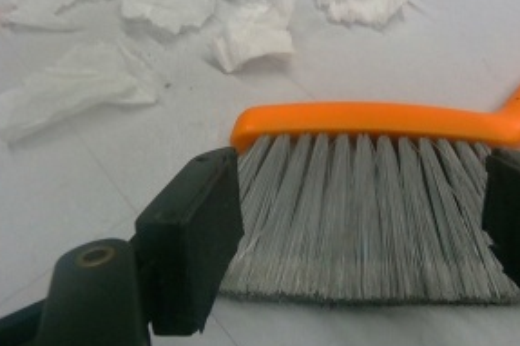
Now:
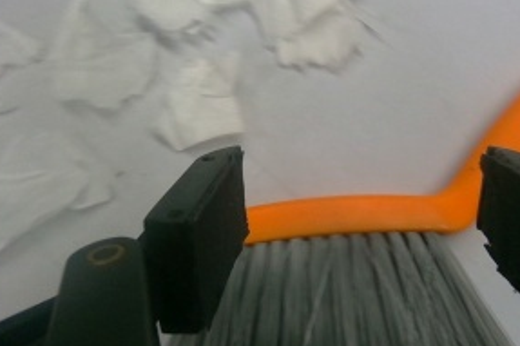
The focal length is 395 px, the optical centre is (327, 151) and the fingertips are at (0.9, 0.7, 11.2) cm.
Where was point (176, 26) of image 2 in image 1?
out of view
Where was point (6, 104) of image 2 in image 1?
[74, 23]
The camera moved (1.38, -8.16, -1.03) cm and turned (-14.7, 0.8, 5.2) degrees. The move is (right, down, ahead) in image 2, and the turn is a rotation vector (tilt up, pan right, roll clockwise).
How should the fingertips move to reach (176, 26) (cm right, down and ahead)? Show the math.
Match in image 1: out of view, so can't triangulate
Depth ≈ 20.3 cm
Right of the camera = (x − centre x) × depth / focal length = (176 − 327) × 20.3 / 395 = -7.8 cm
Down from the camera = (y − centre y) × depth / focal length = (26 − 151) × 20.3 / 395 = -6.4 cm
Offset = (right, down, depth) − fingertips = (-7.8, -6.4, 20.3) − (0.9, 0.7, 11.2) = (-8.7, -7.1, 9.1) cm
If I closed now, would that point be between the fingertips? no
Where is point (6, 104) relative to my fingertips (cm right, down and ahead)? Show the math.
Match in image 1: (74, 23)
Lens distortion: small
Corrected for the turn = (74, 23) rotated by (14.7, -0.8, -5.2) degrees = (18, -75)
Parallax in y = -75 − 104 = -179 px
Pixels from centre = -75 − 151 = -226 px
Depth = (focal length × move down − pixels from centre × move ahead) / parallax = (395 × (-8.16) − (-226) × (-1.03)) / (-179) = (-3223.2 − 232.78) / (-179) = -3455.98 / (-179) = 19.3 cm
Right of the camera ≈ -15.9 cm
Down from the camera ≈ -2.3 cm
Offset = (right, down, depth) − fingertips = (-15.9, -2.3, 19.3) − (0.9, 0.7, 11.2) = (-16.8, -3.0, 8.1) cm
If I closed now, would that point be between the fingertips? no
